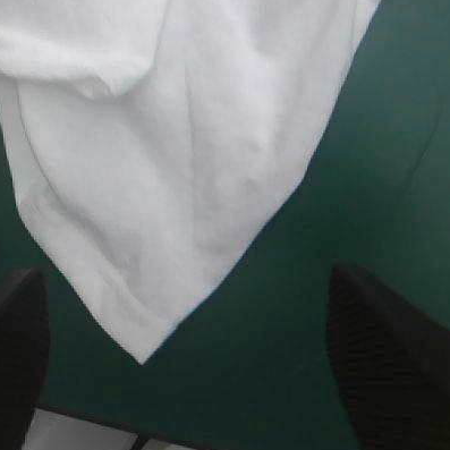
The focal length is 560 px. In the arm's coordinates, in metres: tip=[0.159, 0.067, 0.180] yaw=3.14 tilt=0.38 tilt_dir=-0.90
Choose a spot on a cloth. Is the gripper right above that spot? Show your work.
Cloth: at (167, 54)
Spot straight below the gripper: (238, 224)
Offset right in the picture ≈ -0.031 m
Offset up in the picture ≈ 0.067 m
Picture right, in the arm's axes = (cos(yaw), sin(yaw)) = (cos(3.14), sin(3.14)) = (-1.000, 0.002)
Picture up, in the arm's axes = (-sin(yaw), cos(yaw)) = (-0.002, -1.000)
Move = offset right × picture right + offset up × picture up = -0.031 × (-1.000, 0.002) + 0.067 × (-0.002, -1.000) = (0.031, -0.067) m
New position = tip + move = (0.159, 0.067) + (0.031, -0.067) = (0.190, 0.000) m
Distance to move = √(0.031² + (-0.067)²) = 0.074 m
Lined up (within 0.02 m)? 0.074 ≥ 0.02, so no
